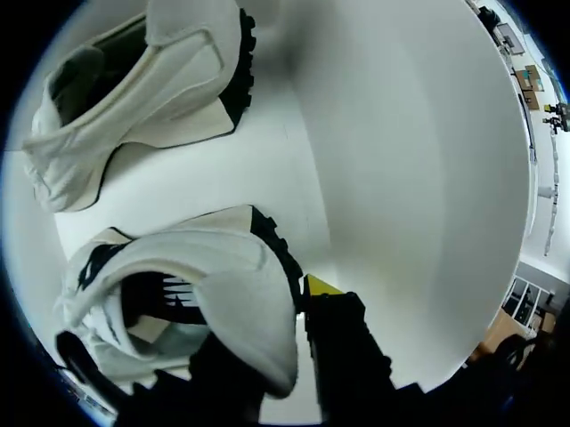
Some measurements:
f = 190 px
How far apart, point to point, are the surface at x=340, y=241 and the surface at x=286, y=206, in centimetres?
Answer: 5.1 cm
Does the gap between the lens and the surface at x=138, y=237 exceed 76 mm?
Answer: yes
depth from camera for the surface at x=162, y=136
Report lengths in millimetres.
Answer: 103 mm
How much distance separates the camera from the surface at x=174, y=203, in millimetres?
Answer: 132 mm
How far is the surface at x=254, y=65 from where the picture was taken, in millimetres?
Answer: 121 mm
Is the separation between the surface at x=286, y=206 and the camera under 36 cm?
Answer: yes
